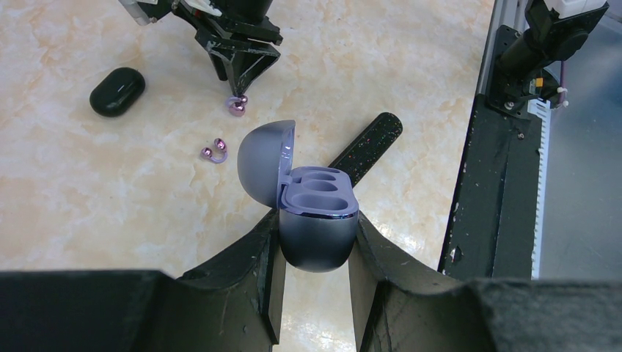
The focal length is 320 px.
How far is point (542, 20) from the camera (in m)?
0.425
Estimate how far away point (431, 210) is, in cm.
41.0
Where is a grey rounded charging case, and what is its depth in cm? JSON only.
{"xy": [307, 191], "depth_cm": 11.0}
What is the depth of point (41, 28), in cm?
38.5
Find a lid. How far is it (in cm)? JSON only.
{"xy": [266, 147], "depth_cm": 10.4}
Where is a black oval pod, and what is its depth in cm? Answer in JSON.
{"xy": [119, 89], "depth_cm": 35.4}
